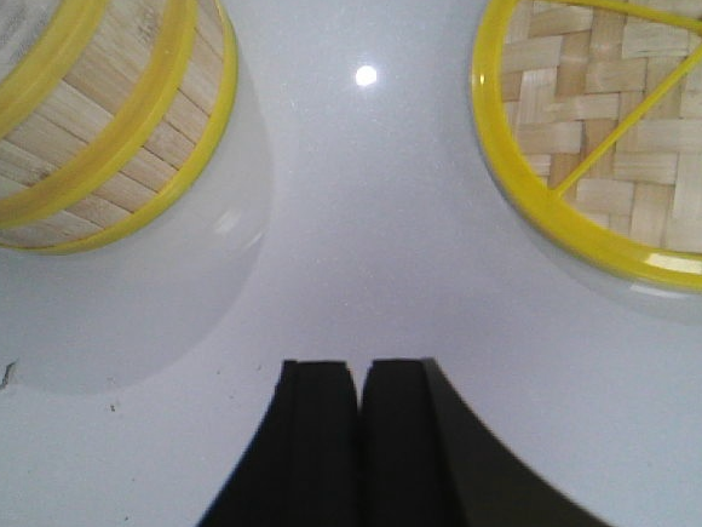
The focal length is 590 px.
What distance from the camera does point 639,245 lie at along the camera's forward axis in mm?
270

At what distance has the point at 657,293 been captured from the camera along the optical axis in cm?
28.4

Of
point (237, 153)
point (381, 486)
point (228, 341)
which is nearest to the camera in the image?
point (381, 486)

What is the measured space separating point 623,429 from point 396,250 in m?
0.137

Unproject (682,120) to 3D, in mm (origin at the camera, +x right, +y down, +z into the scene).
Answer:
(147, -64, 265)

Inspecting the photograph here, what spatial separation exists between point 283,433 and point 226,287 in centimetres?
25.4

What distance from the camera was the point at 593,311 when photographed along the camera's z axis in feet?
0.949

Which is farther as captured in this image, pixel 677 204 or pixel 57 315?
pixel 57 315

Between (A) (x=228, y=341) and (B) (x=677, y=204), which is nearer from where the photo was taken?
(B) (x=677, y=204)

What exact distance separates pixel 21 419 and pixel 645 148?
14.19 inches

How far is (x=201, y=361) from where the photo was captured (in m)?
0.331

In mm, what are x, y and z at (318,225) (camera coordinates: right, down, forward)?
(-18, -21, 333)

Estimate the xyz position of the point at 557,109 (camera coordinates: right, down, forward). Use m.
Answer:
(0.100, -0.074, 0.287)

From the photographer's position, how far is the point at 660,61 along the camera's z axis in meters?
0.270

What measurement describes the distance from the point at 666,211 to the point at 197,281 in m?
0.243

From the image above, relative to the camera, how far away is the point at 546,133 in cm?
28.8

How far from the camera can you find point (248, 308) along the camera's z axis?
0.332 metres

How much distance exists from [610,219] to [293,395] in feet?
0.722

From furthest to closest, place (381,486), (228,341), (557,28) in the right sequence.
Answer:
(228,341)
(557,28)
(381,486)

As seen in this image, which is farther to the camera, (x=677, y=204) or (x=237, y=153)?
(x=237, y=153)

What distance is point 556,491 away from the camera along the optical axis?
7.6 centimetres

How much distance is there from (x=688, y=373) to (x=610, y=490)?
63 mm

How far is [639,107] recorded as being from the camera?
270mm
